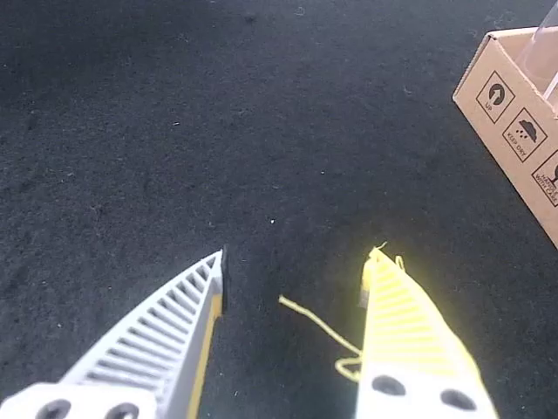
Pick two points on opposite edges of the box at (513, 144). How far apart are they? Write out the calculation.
Real size ≈ 11.0 cm
Edges: (487, 35), (530, 209)
Apparent size = √((530 − 487)² + (209 − 35)²) = 179 px
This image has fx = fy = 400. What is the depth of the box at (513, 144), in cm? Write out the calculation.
Depth = focal length × real size / apparent size = 400 × 11.0 / 179 = 24.6 cm
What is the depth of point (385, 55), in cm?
33.5
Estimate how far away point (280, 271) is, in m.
0.21
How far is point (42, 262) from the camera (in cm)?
20.8
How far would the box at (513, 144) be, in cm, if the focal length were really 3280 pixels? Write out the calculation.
Depth = focal length × real size / apparent size = 3280 × 11.0 / 179 = 201.6 cm
